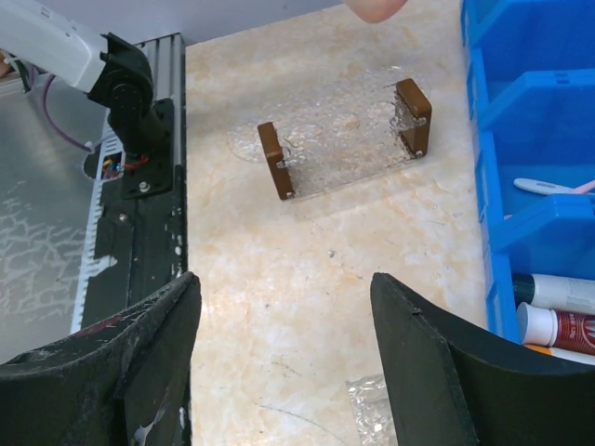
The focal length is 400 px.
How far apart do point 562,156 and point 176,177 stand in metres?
0.474

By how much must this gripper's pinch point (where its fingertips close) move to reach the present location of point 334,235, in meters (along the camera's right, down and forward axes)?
(0.045, -0.007, 0.309)

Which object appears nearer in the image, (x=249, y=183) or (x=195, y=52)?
(x=249, y=183)

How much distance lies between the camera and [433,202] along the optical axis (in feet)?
1.503

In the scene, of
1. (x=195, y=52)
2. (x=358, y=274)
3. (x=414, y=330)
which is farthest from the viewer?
(x=195, y=52)

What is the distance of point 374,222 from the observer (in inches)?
18.02

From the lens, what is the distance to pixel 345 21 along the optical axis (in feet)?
2.308

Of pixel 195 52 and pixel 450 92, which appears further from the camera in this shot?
pixel 195 52

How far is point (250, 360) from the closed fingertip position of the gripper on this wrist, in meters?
0.272

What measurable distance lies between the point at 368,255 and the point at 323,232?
0.060 metres

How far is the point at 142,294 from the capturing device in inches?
17.81

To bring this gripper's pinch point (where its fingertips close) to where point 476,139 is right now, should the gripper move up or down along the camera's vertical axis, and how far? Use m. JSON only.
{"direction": "up", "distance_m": 0.114}

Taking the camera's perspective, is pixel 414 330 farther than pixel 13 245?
No

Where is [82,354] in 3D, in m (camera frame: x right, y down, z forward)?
(-0.040, 0.024, 0.074)

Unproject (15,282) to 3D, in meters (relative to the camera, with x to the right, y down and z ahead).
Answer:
(-0.348, 0.074, 0.492)

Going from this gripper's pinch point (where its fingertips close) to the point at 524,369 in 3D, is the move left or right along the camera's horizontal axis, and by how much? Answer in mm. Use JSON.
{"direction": "right", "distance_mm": 38}

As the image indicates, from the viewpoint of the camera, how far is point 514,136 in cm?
42.8

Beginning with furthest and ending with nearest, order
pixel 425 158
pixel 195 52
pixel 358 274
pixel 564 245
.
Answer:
pixel 195 52 > pixel 425 158 > pixel 358 274 > pixel 564 245

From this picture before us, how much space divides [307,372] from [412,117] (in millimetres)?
292

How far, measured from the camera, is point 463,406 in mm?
71

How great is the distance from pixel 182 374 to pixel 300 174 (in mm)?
409

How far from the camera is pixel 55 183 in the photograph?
0.586m

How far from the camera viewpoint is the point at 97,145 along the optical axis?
24.43 inches

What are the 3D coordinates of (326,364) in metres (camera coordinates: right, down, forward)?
(0.028, 0.134, 0.378)

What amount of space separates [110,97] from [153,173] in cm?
11.3

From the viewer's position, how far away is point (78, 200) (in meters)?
0.558

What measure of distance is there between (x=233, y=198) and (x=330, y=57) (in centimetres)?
30.3
